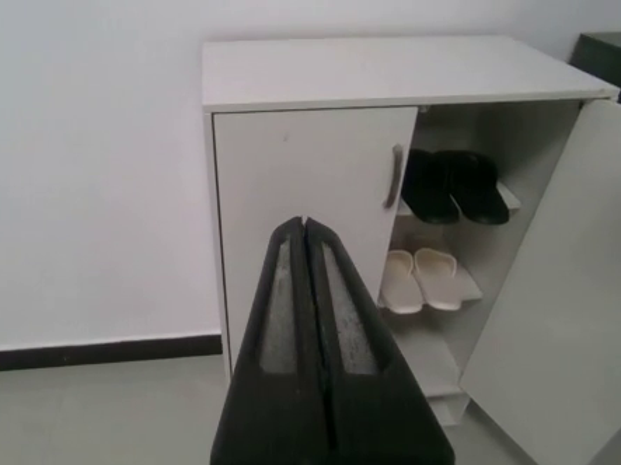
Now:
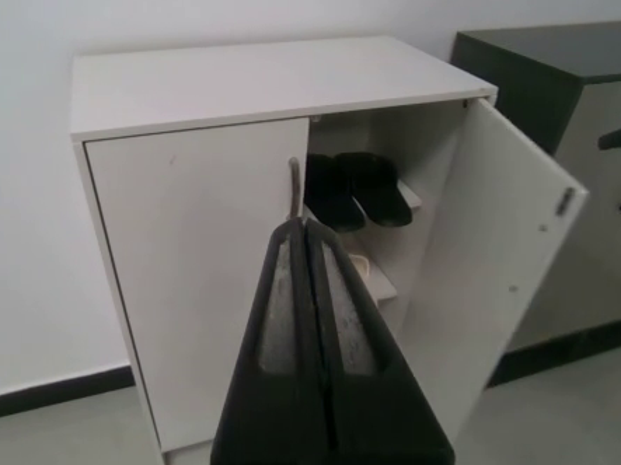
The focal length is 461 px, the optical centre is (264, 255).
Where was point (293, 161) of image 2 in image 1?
[397, 149]
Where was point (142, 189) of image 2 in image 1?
[256, 162]
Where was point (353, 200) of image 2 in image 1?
[449, 196]
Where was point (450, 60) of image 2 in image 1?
[569, 61]
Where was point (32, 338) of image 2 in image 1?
[132, 296]
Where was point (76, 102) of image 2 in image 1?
[207, 81]
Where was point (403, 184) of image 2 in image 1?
[502, 184]
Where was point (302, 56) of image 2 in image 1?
[414, 51]
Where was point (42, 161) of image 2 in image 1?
[162, 136]
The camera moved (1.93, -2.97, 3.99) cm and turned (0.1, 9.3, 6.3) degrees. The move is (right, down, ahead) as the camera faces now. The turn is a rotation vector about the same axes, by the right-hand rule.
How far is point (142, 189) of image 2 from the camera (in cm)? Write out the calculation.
Match in image 1: (256, 162)
Lens distortion: small
Corrected for the turn = (256, 162) rotated by (-0.1, -9.3, -6.3) degrees = (170, 167)
Parallax in x = 170 - 142 = 28 px
Pixels from centre = 170 - 264 = -94 px
Depth = (focal length * move right - pixels from centre * move ahead) / parallax = (461 * 1.93 - (-94) * 3.99) / 28 = (889.73 - (-375.06)) / 28 = 1264.79 / 28 = 45.2 cm
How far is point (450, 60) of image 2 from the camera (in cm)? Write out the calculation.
Match in image 1: (569, 61)
Lens distortion: small
Corrected for the turn = (569, 61) rotated by (-0.1, -9.3, -6.3) degrees = (451, 52)
Parallax in y = 52 - 60 = -8 px, too small to triangulate
Depth ~ 75.9 cm
